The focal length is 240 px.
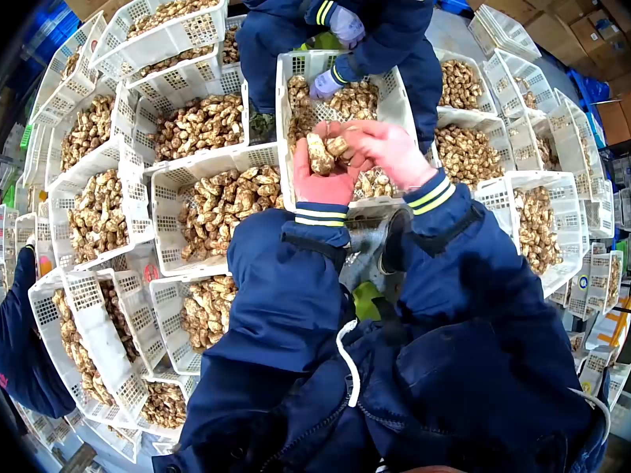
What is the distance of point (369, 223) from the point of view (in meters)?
0.894

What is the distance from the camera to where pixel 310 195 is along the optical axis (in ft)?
1.098

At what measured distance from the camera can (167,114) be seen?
2.541 ft

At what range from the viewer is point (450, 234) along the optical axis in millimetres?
282

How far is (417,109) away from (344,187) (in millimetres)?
493

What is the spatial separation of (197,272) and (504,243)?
2.448ft

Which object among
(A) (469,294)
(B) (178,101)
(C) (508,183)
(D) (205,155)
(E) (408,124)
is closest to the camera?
(A) (469,294)

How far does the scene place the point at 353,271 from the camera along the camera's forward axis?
0.879 meters

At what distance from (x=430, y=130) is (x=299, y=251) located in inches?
25.64

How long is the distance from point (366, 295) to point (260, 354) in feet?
1.972

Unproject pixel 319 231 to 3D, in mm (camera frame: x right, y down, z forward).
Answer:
(5, -7, 323)

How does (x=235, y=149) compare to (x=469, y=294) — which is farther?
(x=235, y=149)

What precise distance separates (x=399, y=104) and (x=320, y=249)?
521 millimetres

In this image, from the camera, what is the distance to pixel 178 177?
29.56 inches

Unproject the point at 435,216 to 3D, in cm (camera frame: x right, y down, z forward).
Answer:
(14.9, -2.4, 27.5)

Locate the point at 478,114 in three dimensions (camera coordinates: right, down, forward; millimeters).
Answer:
(668, -513, 743)

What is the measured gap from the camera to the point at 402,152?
27.9cm

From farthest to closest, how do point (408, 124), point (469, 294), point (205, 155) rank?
point (205, 155)
point (408, 124)
point (469, 294)

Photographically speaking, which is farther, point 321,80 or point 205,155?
point 205,155

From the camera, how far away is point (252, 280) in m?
0.310

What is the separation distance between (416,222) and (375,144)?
119 mm

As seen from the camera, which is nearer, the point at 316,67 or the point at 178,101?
the point at 316,67

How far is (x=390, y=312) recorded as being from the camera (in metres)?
0.406
